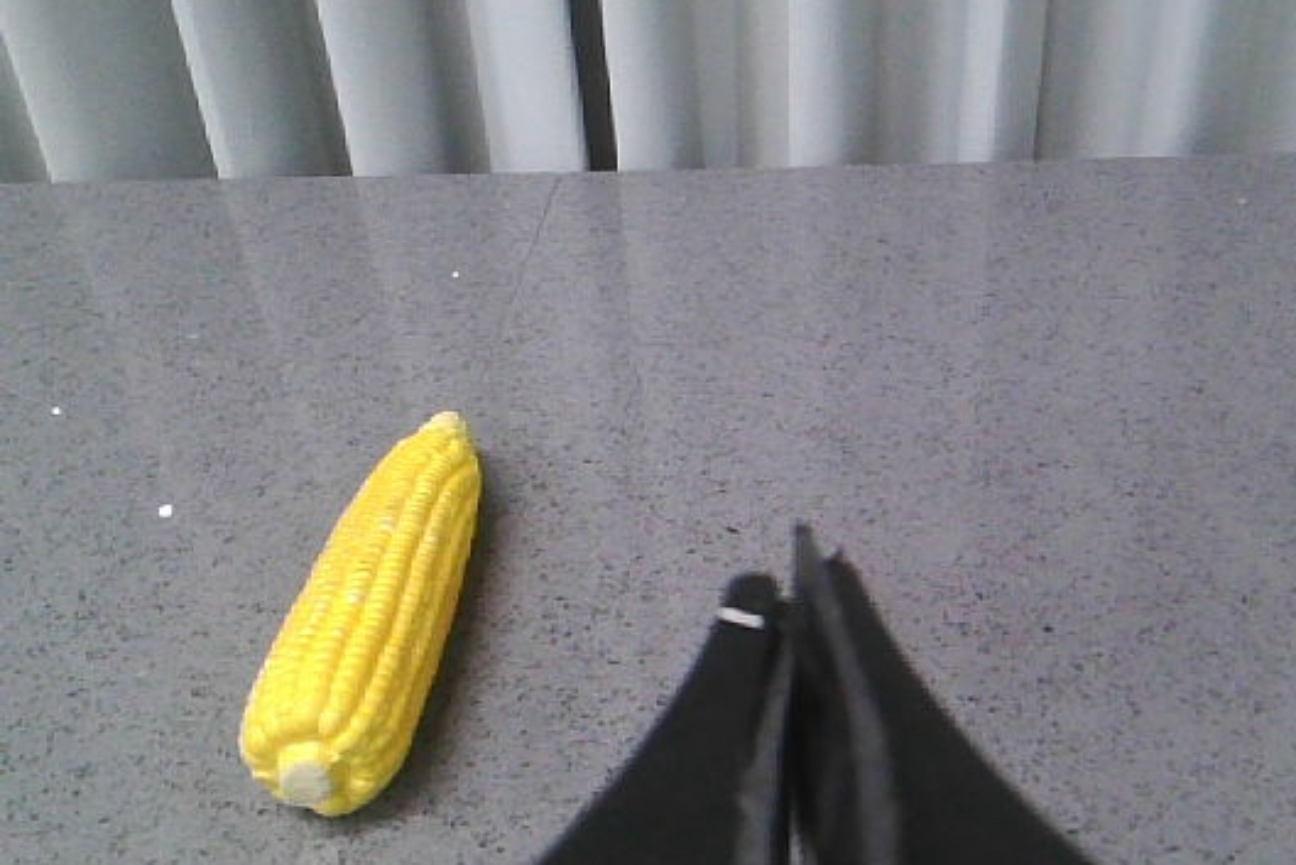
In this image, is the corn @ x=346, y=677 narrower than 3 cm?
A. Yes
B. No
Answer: B
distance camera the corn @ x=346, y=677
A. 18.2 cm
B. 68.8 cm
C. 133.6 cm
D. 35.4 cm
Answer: D
